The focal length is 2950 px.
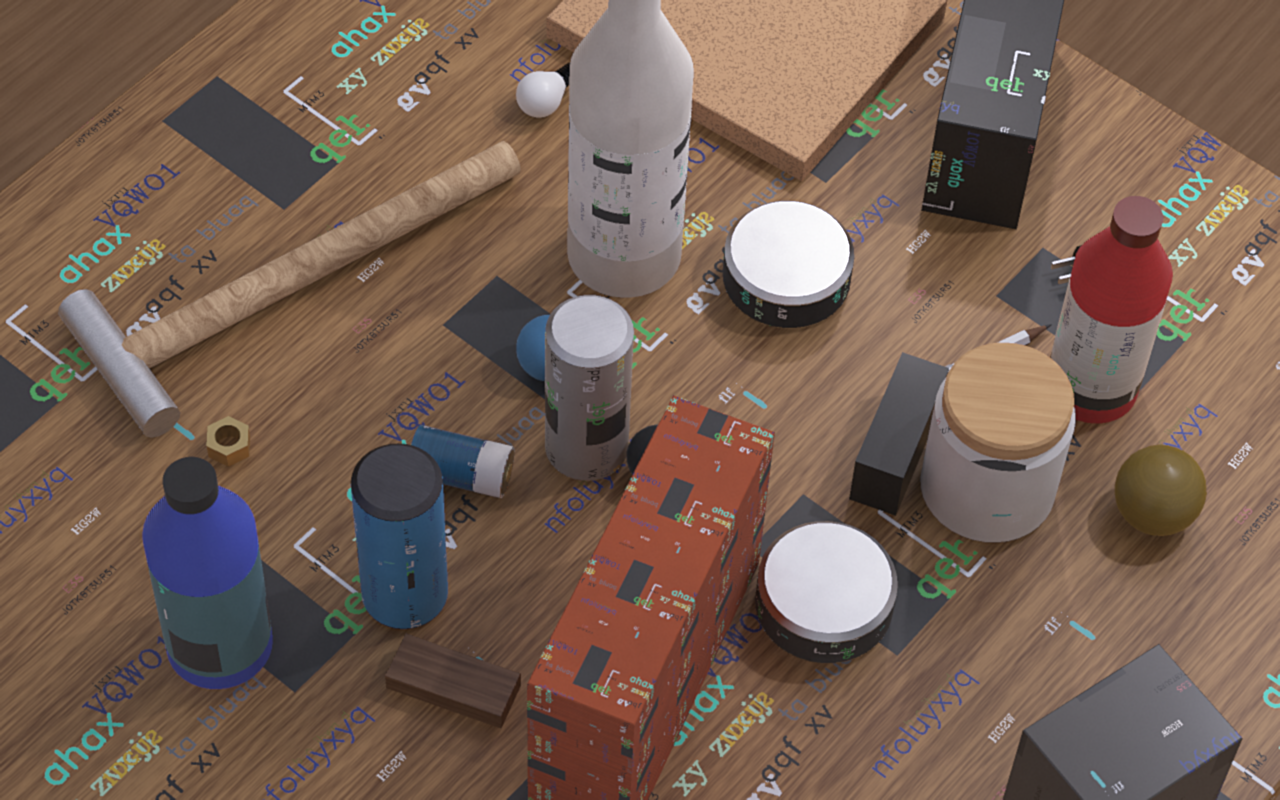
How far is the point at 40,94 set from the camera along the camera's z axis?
10.539 ft

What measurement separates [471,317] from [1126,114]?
1.584 feet

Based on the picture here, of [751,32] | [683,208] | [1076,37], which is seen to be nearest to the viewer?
[683,208]

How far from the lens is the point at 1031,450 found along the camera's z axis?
176.2 cm

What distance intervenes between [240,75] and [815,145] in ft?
1.316

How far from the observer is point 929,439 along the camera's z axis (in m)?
1.821

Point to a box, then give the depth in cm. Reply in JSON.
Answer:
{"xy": [992, 110], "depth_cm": 191.6}

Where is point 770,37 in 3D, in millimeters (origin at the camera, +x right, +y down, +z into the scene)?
(90, -251, 2044)

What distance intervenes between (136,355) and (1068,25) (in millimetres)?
1685

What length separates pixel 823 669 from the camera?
1.793 meters

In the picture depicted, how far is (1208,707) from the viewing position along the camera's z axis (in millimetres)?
1602

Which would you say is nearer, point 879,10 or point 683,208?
point 683,208

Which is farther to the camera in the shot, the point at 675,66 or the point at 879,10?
the point at 879,10

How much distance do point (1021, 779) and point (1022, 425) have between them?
240 millimetres

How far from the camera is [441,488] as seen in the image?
170.4cm

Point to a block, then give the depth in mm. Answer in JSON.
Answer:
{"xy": [453, 680], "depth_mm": 1763}

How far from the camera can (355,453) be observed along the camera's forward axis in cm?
187.0

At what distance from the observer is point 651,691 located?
1614 millimetres

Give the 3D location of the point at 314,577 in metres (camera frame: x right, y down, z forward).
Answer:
(-0.201, 0.109, 1.819)
